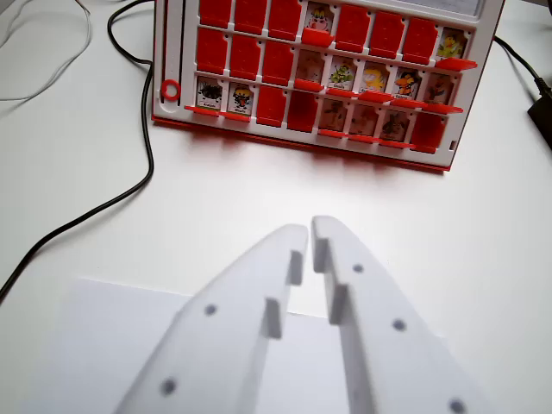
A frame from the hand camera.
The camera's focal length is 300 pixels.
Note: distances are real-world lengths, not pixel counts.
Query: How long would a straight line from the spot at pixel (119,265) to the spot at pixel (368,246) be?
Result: 20.6 cm
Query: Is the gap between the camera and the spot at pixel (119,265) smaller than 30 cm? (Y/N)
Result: Y
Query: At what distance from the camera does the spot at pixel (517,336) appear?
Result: 23.6 cm
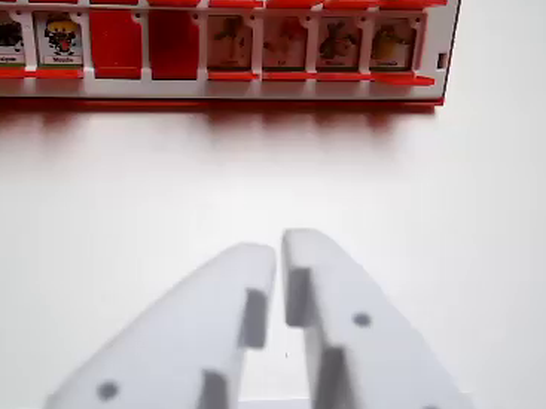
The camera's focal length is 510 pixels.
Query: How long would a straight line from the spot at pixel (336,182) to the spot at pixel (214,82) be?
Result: 8.9 cm
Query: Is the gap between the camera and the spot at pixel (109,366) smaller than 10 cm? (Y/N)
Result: Y
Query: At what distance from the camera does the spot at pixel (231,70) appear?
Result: 29.4 cm
